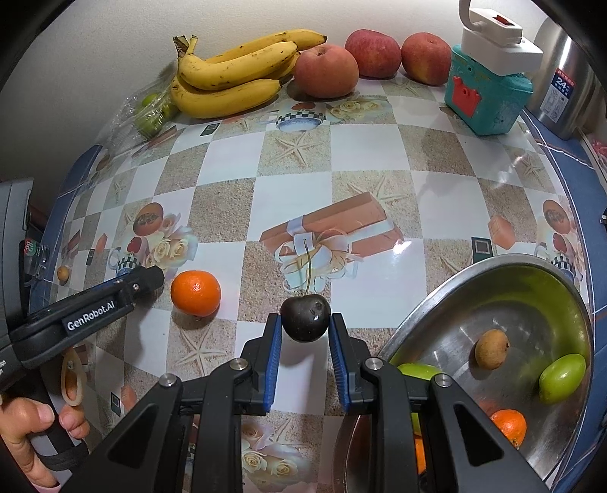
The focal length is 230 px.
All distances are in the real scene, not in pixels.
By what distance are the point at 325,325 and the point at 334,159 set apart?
0.140m

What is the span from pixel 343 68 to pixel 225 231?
0.666 ft

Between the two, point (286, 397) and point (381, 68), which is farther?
point (381, 68)

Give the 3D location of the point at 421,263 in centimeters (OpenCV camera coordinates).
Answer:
(8.3, 0.2, 14.7)

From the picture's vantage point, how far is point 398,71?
0.742ft

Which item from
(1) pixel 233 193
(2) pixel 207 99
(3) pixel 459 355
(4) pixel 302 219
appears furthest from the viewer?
(2) pixel 207 99

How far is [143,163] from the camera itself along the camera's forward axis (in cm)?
25.4

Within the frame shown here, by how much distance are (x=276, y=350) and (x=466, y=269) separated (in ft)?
0.370

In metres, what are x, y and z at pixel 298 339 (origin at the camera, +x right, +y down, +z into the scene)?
(-0.002, 0.043, 0.120)

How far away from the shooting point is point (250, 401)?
67 mm

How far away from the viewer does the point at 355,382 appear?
0.239ft

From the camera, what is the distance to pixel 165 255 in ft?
0.636

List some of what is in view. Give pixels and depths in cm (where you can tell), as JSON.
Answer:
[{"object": "brown fruit", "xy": [491, 349], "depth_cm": 10.1}, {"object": "green fruit", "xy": [562, 377]}, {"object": "mandarin", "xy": [508, 427]}, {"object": "metal bowl", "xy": [474, 267], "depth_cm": 10.9}, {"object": "teal toy", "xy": [488, 97]}]

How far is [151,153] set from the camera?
25.7cm

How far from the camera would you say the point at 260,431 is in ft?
0.435

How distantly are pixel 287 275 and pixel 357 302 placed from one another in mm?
52

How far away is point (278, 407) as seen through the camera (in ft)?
0.448

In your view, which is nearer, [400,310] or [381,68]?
[400,310]
